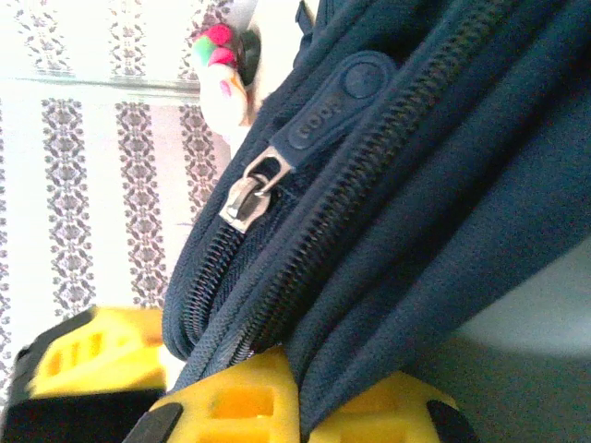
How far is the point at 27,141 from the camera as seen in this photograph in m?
0.701

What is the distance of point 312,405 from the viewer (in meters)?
0.062

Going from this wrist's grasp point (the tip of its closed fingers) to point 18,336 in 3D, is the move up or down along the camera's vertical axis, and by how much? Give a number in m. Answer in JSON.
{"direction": "down", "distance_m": 0.162}

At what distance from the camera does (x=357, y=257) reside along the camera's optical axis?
6.8 centimetres

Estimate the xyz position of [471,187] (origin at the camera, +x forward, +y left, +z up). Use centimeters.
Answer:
(6.5, -3.2, 0.7)

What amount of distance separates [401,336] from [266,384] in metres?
0.028

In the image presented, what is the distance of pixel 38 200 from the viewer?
69.0 cm

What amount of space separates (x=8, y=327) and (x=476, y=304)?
2.635ft

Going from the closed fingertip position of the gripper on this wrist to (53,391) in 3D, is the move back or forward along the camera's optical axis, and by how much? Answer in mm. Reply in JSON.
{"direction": "forward", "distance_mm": 47}

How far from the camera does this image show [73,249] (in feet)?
2.293

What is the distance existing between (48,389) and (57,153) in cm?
72.4

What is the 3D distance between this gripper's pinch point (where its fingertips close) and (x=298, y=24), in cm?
48.7

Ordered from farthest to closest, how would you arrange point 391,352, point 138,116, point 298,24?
point 138,116, point 298,24, point 391,352

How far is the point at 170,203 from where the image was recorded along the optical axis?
31.08 inches

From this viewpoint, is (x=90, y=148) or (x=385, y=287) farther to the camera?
(x=90, y=148)

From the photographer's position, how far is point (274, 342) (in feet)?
0.256

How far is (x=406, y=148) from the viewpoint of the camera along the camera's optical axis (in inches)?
2.58

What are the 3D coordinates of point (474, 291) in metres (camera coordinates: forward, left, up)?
(0.060, -0.030, -0.011)

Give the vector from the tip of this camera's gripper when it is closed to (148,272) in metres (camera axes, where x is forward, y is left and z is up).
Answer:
(0.652, 0.304, -0.062)

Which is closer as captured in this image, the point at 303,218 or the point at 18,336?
the point at 303,218

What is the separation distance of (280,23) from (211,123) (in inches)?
8.36

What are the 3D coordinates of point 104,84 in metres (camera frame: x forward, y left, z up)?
(0.763, 0.405, 0.299)

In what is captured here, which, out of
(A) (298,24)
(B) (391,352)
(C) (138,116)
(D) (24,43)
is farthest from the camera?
(C) (138,116)

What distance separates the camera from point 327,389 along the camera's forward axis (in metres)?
0.067

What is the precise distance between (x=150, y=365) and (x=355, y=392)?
0.341 ft

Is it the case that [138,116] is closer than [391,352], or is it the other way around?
[391,352]

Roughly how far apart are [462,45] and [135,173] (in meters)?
0.805
